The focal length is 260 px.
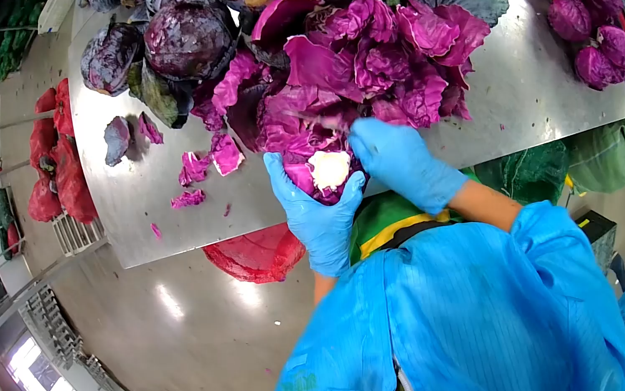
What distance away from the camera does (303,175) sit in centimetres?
31.3

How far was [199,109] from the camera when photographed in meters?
0.408

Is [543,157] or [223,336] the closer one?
[543,157]

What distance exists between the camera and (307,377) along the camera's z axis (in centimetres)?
19.5

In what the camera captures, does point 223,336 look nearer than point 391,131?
No

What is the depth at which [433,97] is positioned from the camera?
33.0 centimetres

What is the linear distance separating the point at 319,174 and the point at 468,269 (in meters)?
0.191

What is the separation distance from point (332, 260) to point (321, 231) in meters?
0.041

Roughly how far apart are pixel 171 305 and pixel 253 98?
1.898 m

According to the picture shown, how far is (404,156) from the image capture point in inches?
10.84

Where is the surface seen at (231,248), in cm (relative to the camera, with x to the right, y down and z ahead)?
(-47.9, 30.4, 142.9)

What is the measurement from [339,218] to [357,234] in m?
0.121

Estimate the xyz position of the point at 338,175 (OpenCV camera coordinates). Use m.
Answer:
(0.031, -0.024, 0.300)

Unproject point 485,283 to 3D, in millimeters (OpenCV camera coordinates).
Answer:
(141, 73, 168)

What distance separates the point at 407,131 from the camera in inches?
11.26

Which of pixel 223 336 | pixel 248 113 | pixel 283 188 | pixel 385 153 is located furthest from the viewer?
pixel 223 336

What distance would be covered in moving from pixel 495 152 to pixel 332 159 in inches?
12.02

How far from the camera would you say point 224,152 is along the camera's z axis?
1.382 feet

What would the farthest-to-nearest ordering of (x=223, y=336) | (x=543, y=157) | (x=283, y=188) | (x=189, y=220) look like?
1. (x=223, y=336)
2. (x=543, y=157)
3. (x=189, y=220)
4. (x=283, y=188)

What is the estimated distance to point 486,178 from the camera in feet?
3.160

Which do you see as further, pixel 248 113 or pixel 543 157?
pixel 543 157

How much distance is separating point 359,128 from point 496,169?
0.911m

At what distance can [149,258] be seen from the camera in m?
0.548
